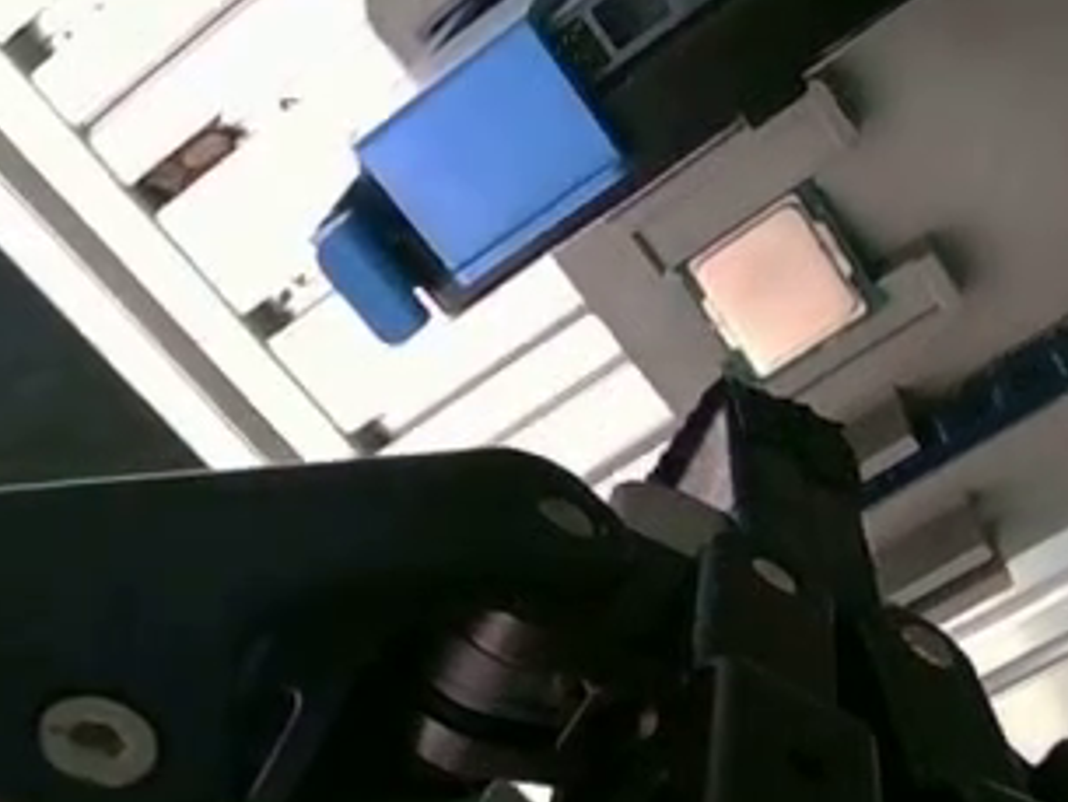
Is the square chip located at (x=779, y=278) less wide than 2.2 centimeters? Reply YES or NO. NO
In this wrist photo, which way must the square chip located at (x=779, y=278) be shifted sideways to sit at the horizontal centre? Left
